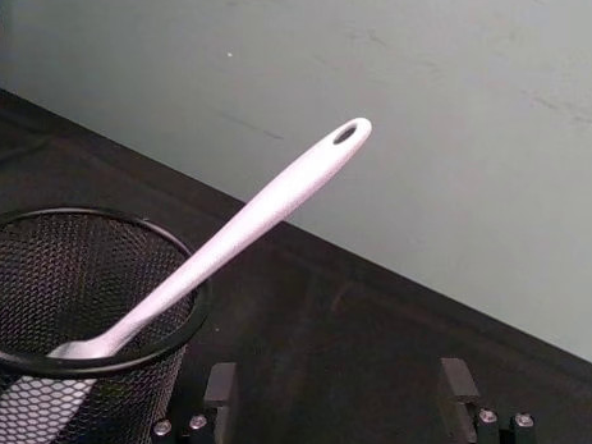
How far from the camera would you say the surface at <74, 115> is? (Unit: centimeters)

84.1

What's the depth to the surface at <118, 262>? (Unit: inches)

8.7

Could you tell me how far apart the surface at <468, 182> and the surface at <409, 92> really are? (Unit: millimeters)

146

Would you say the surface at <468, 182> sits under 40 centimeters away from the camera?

No.

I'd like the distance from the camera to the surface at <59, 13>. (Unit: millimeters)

771

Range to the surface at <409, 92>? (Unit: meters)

0.655

